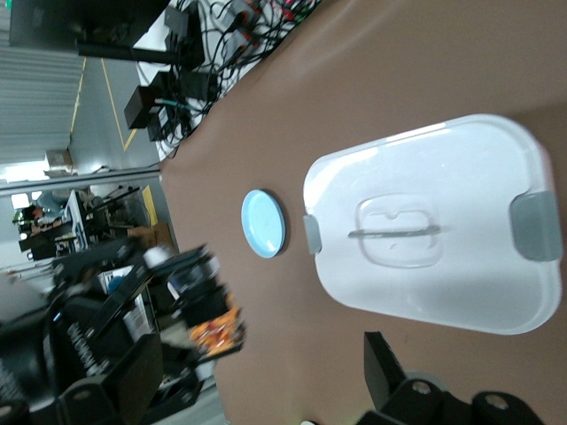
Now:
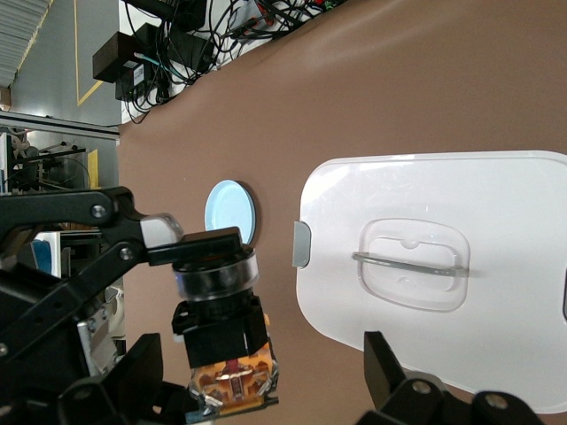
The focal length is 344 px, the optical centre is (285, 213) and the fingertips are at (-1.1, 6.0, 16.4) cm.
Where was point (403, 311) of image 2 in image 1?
[400, 272]
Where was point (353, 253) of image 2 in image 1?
[350, 233]
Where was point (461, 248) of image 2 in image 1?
[430, 210]
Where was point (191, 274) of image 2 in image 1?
[180, 276]
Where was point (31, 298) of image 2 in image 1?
[97, 306]
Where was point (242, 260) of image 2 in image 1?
[206, 262]
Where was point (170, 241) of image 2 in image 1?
[162, 260]
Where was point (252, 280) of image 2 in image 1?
[215, 272]
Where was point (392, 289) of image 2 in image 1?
[387, 256]
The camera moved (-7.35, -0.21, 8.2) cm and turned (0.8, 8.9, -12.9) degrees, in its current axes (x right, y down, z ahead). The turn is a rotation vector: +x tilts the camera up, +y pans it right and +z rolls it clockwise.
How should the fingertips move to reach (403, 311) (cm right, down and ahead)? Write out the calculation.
Match in image 1: (400, 272)
Lens distortion: small
With the camera's turn undone = (400, 272) rotated by (-0.8, -8.9, 12.9) degrees = (328, 292)
Parallax in x = 328 − 403 = -75 px
Pixels from centre = 328 − 285 = 43 px
Depth = (focal length × move right − pixels from centre × move ahead) / parallax = (344 × (-7.35) − 43 × 8.2) / (-75) = (-2528.4 − 352.6) / (-75) = -2881 / (-75) = 38.4 cm
Right of the camera = (x − centre x) × depth / focal length = (403 − 285) × 38.4 / 344 = 13.2 cm
Down from the camera = (y − centre y) × depth / focal length = (311 − 213) × 38.4 / 344 = 10.9 cm
From the fingertips = (right, down, depth) − fingertips = (13.2, 10.9, 38.4) − (-1.1, 6.0, 16.4) = (14.3, 4.9, 22.0) cm
Between the fingers? no
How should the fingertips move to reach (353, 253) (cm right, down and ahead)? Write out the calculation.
Match in image 1: (350, 233)
Lens distortion: small
With the camera's turn undone = (350, 233) rotated by (-0.8, -8.9, 12.9) degrees = (290, 245)
Parallax in x = 290 − 353 = -63 px
Pixels from centre = 290 − 285 = 5 px
Depth = (focal length × move right − pixels from centre × move ahead) / parallax = (344 × (-7.35) − 5 × 8.2) / (-63) = (-2528.4 − 41) / (-63) = -2569.4 / (-63) = 40.8 cm
Right of the camera = (x − centre x) × depth / focal length = (353 − 285) × 40.8 / 344 = 8.1 cm
Down from the camera = (y − centre y) × depth / focal length = (253 − 213) × 40.8 / 344 = 4.7 cm
From the fingertips = (right, down, depth) − fingertips = (8.1, 4.7, 40.8) − (-1.1, 6.0, 16.4) = (9.2, -1.3, 24.4) cm
Between the fingers? no
